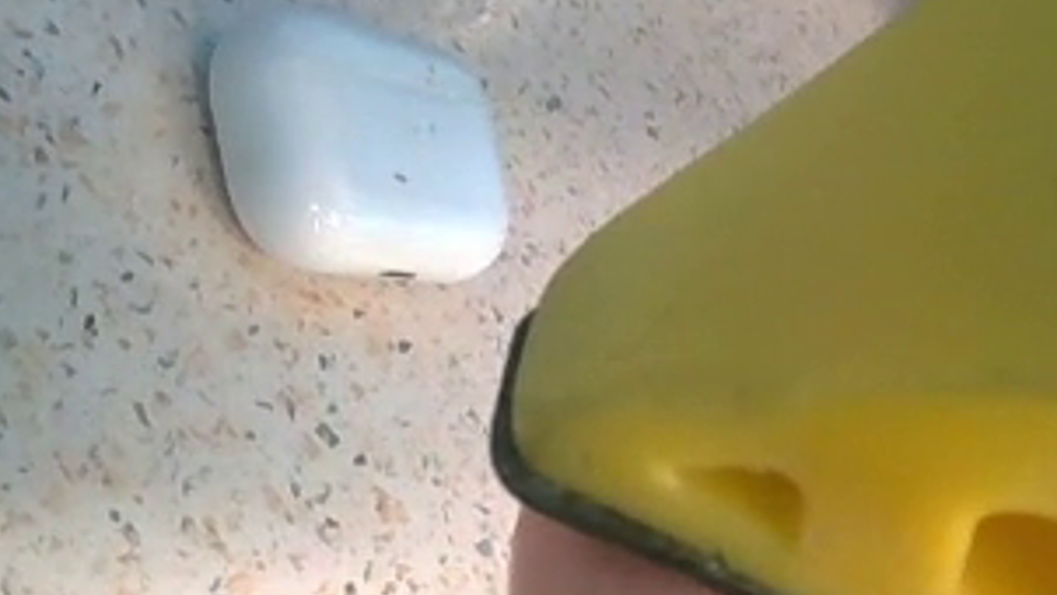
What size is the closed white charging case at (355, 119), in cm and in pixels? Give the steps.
True size ≈ 4.3 cm
Endpoints: (355, 22), (355, 274)
Apparent size = 274 − 22 = 252 px
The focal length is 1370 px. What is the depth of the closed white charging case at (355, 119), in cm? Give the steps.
Depth = focal length × true size / apparent size = 1370 × 4.3 / 252 = 23.4 cm
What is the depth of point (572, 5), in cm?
34.0
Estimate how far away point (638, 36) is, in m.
0.366
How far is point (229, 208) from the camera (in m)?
0.219
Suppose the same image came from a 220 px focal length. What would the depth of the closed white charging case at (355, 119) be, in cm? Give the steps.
Depth = focal length × true size / apparent size = 220 × 4.3 / 252 = 3.8 cm
